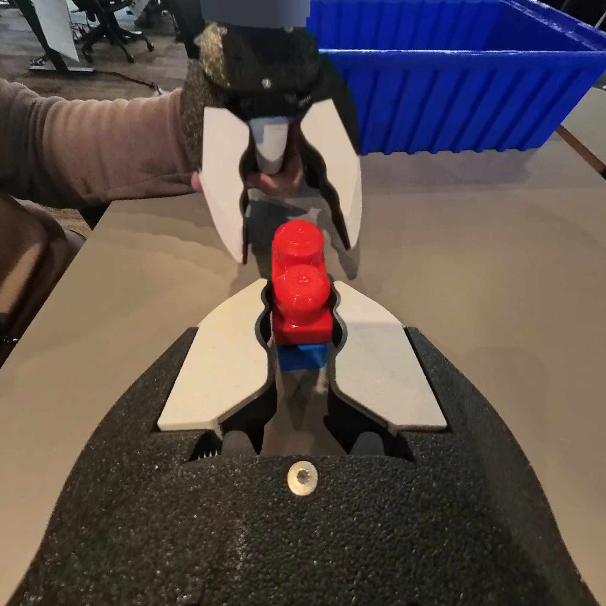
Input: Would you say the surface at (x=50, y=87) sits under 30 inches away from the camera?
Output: No.
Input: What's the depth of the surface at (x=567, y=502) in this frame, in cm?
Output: 14.4 centimetres.
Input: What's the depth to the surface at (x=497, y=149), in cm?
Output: 34.8 centimetres.
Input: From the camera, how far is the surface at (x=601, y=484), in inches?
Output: 5.9 inches.
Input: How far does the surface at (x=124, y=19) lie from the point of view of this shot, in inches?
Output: 120.2 inches.
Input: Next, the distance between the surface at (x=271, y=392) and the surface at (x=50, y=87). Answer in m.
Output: 3.460 metres.
